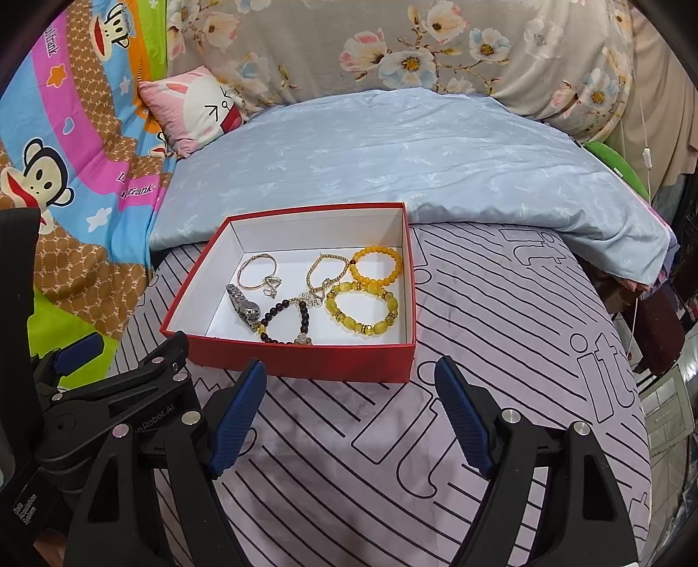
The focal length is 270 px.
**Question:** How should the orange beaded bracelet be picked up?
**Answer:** Grip it gently by a few beads and lift slowly so the string isn't strained.

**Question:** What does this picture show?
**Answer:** An open box of bracelets and a watch sits on a patterned sheet on a bed, with black and blue gripper parts in the foreground.

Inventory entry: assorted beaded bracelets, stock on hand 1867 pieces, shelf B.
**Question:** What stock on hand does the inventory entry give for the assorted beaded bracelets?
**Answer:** The entry gives 1867 pieces on hand.

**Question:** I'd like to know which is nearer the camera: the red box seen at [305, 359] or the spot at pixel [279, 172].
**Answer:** The red box seen at [305, 359].

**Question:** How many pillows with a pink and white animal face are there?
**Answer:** There is one.

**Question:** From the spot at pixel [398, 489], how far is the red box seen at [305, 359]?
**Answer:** About 12.8 cm.

